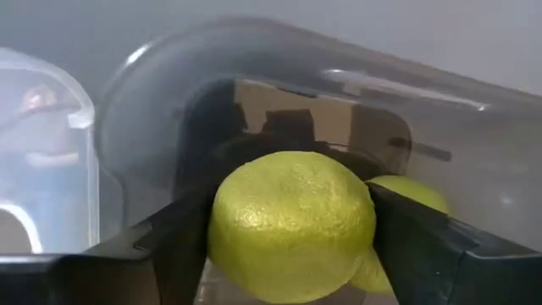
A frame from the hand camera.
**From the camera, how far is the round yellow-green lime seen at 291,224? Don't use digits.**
Eight centimetres.

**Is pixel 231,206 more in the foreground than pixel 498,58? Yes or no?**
Yes.

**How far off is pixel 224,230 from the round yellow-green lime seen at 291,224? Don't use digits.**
Two centimetres.

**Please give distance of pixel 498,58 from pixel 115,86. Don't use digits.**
Twenty centimetres.

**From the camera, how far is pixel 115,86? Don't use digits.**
Eleven centimetres.

